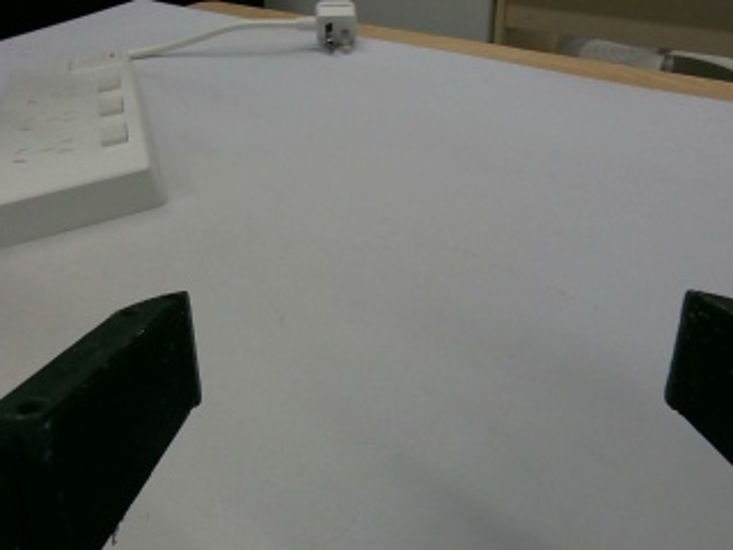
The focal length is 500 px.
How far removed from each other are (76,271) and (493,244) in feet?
0.645

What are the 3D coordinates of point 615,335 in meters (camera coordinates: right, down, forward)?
(0.095, 0.023, 0.185)

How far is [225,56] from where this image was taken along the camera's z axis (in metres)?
0.454

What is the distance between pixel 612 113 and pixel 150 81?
361mm

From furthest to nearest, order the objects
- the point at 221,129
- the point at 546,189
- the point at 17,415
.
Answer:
the point at 221,129, the point at 546,189, the point at 17,415

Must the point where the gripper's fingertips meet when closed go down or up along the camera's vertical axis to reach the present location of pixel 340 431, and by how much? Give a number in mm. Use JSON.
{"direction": "down", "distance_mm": 46}

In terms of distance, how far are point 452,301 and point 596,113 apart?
0.659 feet

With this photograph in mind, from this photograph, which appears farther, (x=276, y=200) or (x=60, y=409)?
(x=276, y=200)

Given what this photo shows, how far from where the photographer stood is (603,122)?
1.020ft

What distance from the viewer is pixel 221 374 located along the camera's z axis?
187 mm

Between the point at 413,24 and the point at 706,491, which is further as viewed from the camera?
the point at 413,24

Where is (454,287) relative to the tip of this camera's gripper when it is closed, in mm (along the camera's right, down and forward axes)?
(24, -1, 100)

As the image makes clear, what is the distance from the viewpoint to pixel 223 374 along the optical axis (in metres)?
0.187

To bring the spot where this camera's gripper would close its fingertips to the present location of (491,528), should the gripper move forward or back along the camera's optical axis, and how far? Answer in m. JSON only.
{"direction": "forward", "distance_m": 0.027}

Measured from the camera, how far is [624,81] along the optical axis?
1.196ft

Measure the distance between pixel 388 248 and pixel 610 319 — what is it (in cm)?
10.0

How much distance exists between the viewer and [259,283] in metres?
0.224

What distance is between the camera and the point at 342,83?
0.387m

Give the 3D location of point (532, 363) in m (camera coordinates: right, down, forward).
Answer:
(0.061, 0.032, 0.179)

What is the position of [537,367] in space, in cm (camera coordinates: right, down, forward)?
(6.2, 3.4, 17.8)

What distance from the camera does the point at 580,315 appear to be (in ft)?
0.637

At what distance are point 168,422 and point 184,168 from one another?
0.817 feet

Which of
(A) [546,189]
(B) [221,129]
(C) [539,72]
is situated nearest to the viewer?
(A) [546,189]

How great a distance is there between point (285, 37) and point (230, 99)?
5.74 inches

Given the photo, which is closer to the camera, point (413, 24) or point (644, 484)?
point (644, 484)

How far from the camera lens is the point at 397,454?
15.8 centimetres

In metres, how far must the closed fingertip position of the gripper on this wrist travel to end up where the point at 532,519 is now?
0.077
